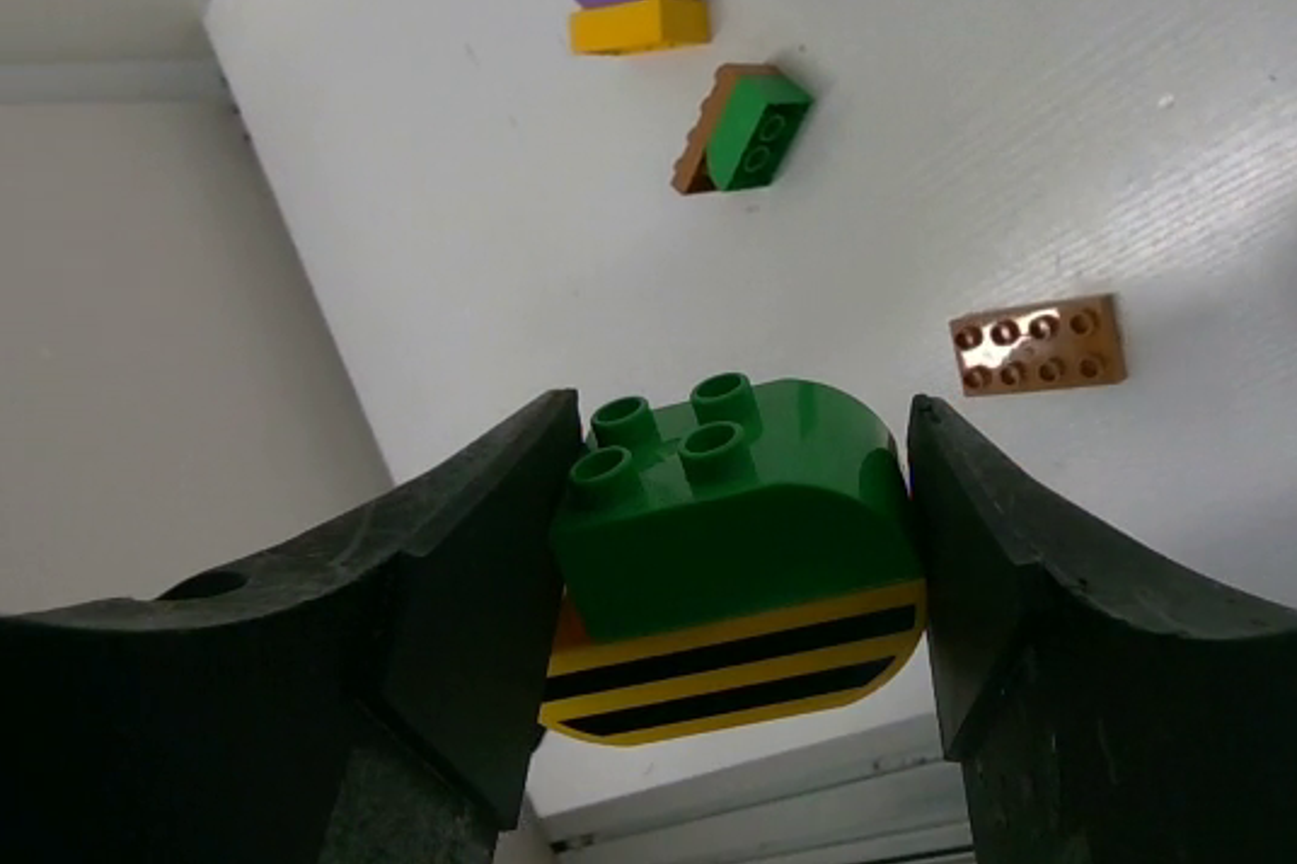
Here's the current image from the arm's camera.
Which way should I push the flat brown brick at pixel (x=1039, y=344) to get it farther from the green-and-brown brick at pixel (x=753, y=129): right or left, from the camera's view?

right

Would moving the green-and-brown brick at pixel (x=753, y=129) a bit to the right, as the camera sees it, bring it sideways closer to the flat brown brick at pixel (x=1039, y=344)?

yes

